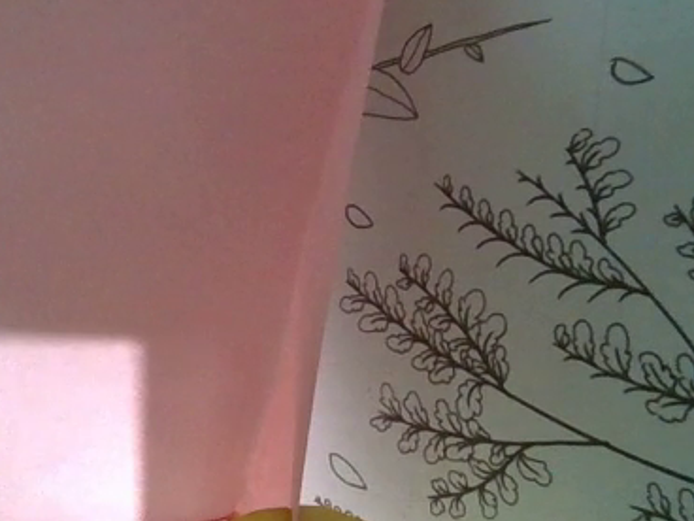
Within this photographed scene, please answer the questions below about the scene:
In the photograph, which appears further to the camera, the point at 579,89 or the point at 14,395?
the point at 14,395

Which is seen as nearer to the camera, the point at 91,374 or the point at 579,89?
the point at 579,89

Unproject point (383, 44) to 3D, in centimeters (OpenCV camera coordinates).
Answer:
(0.5, -2.7, 9.4)

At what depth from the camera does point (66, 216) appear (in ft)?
0.304

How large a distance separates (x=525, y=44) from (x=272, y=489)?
6.8 cm

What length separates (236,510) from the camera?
4.34 inches

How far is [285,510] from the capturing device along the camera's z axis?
8.7cm

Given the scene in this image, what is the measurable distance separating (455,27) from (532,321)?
0.035m

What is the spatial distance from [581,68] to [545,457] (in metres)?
0.044

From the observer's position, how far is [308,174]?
9.6 centimetres

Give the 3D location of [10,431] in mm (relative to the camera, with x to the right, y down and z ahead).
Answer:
(-49, 25, 103)

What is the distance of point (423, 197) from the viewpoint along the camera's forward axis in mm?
93

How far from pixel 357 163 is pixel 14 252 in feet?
0.154

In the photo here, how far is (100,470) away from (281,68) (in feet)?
0.212

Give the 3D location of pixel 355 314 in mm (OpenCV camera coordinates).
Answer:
(1, 7, 102)

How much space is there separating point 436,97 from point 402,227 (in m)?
0.017

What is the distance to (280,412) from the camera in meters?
0.104

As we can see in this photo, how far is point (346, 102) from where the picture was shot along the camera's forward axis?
0.094 meters

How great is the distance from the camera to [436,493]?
0.321ft

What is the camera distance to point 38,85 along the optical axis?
3.40 inches
